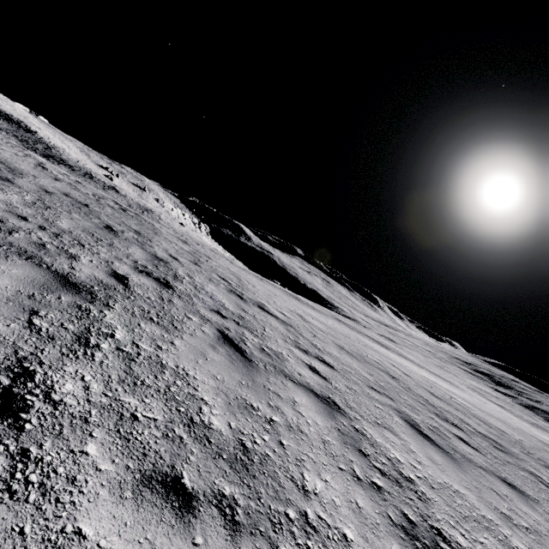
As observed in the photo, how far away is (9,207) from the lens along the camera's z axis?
17.5 feet

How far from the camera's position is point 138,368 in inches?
111

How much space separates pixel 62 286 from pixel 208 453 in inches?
115

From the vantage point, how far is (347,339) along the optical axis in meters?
12.5

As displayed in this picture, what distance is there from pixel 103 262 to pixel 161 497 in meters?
4.58

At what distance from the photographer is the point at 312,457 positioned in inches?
114

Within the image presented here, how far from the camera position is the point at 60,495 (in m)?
1.48

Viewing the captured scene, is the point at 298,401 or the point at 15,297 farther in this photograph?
the point at 298,401

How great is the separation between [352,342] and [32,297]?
11.3 metres

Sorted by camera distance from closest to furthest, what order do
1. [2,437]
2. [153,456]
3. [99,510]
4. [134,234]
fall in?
1. [99,510]
2. [2,437]
3. [153,456]
4. [134,234]

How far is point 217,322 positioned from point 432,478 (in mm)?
4120

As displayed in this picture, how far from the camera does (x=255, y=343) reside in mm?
5281

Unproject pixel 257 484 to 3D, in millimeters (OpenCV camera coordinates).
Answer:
(-136, 1701, 2227)

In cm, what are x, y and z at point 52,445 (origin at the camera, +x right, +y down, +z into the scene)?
(-138, 107, 171)

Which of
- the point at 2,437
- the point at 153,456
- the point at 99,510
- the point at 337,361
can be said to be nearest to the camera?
the point at 99,510

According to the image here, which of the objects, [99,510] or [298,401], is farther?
[298,401]

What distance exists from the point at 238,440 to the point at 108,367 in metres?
1.41

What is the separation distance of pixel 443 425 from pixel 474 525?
12.8 feet

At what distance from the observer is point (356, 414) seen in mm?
4578

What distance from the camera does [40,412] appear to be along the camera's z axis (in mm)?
1870

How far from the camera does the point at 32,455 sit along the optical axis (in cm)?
160

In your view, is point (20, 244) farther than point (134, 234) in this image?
No

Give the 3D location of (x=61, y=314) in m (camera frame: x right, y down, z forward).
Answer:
(-2.34, 0.44, 3.01)
